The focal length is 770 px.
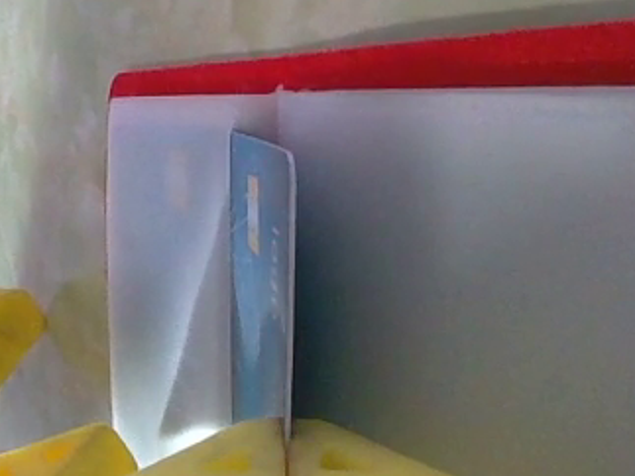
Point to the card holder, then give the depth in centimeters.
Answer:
(504,278), 9.1 centimeters

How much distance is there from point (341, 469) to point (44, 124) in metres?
0.184

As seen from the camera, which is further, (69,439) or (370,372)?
(69,439)

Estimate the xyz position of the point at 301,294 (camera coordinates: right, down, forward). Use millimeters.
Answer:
(-3, 9, 127)

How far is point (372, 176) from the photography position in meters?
0.108

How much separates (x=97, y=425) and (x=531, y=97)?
116mm

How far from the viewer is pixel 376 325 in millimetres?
112

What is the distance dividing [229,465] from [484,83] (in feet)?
0.173

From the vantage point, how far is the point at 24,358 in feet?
0.880

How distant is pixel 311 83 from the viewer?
0.395 feet

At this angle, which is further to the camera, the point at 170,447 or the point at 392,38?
the point at 170,447

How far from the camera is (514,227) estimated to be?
0.289 feet

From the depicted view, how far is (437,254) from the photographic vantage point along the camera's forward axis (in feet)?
0.327

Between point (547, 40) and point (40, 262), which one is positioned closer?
point (547, 40)

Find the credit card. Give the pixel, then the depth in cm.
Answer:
[262,278], 12.6 cm

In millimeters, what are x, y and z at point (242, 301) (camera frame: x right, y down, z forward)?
(-13, 11, 137)

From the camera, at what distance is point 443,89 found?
3.76 inches

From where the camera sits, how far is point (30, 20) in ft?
0.778

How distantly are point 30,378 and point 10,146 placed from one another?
0.081 meters
